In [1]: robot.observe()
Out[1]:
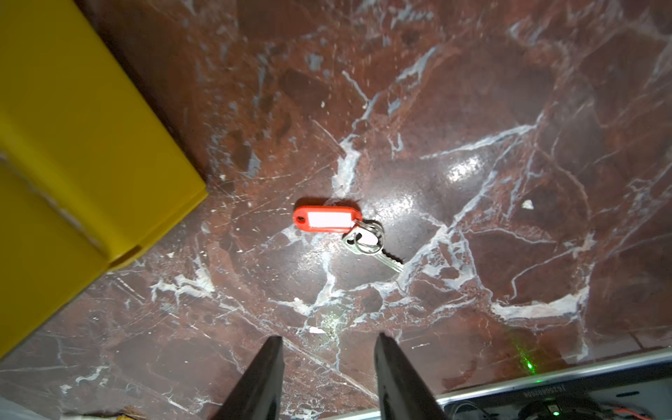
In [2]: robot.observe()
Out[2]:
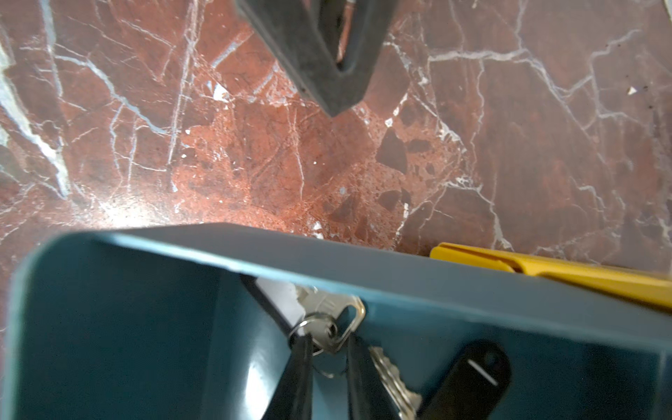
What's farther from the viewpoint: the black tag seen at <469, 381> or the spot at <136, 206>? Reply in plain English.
The spot at <136, 206> is the more distant one.
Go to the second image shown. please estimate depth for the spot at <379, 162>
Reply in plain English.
7 in, roughly.
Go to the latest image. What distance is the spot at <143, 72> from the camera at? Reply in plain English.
Approximately 6 in.
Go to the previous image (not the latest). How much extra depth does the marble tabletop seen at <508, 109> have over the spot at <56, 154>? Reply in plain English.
By about 1 in.
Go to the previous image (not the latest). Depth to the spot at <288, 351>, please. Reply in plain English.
About 10 in.
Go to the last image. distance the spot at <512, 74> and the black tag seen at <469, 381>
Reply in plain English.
I get 8 in.
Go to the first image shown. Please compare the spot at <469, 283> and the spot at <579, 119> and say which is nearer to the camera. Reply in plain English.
The spot at <579, 119> is closer to the camera.
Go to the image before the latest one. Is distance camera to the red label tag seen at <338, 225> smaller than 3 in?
no
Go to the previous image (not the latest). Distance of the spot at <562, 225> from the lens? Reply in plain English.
I'd estimate 6 in.
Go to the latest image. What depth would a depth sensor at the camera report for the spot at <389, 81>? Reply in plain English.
I'd estimate 7 in.
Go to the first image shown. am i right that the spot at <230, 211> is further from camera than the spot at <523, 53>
yes
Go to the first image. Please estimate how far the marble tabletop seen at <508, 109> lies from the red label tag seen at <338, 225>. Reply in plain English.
Estimated: 5 in.
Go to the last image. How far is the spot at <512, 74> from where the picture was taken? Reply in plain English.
Estimated at 7 in.
